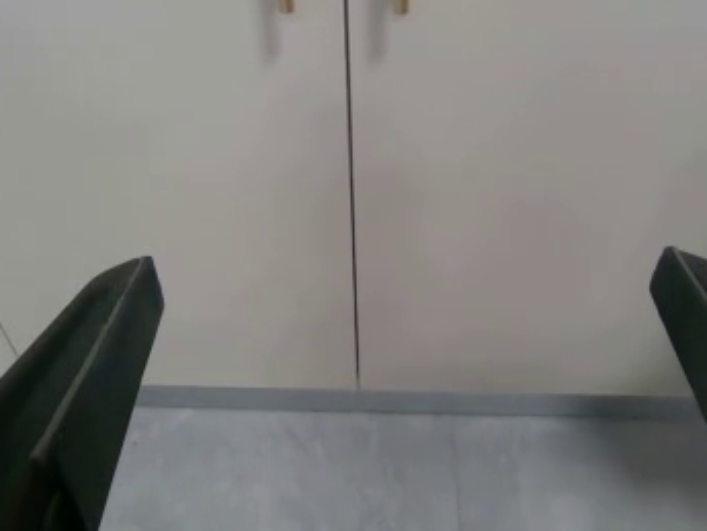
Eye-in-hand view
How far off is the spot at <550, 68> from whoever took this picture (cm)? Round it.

53 cm

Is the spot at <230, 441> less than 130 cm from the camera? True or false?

true

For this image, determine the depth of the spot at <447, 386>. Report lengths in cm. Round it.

81 cm

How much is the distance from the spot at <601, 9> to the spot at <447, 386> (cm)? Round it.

46 cm

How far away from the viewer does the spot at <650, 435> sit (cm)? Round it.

88 cm

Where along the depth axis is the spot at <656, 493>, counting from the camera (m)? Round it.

0.82 m

